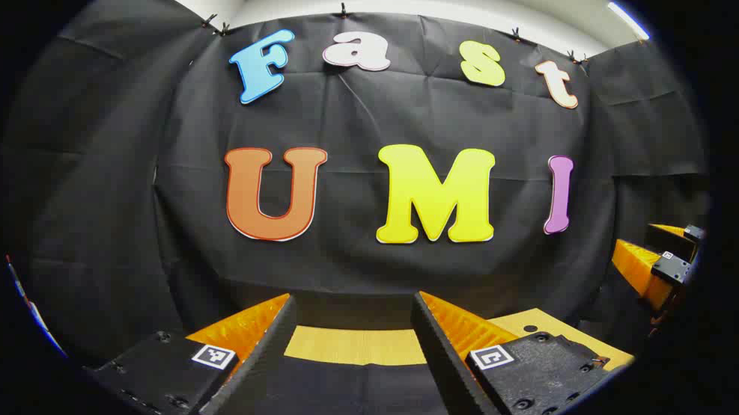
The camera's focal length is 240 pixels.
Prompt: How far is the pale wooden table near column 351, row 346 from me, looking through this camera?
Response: 55.4 cm

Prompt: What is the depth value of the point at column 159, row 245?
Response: 53.9 cm

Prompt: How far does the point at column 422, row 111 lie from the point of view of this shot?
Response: 62.1 cm

